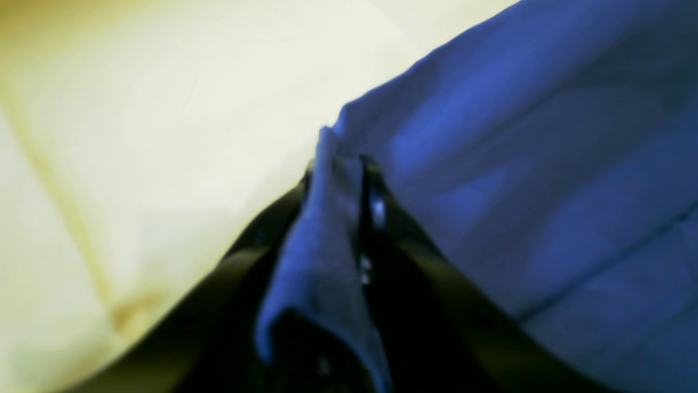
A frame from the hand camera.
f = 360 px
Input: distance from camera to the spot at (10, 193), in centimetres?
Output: I'd estimate 15.8 centimetres.
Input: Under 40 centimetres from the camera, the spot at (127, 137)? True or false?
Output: true
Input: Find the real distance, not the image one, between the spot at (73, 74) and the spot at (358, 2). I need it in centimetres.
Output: ~16.7 centimetres
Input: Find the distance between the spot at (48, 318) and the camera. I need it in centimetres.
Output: It's roughly 14.8 centimetres from the lens.
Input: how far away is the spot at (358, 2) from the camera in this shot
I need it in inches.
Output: Looks like 8.8 inches.
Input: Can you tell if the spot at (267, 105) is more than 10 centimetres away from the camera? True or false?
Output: true
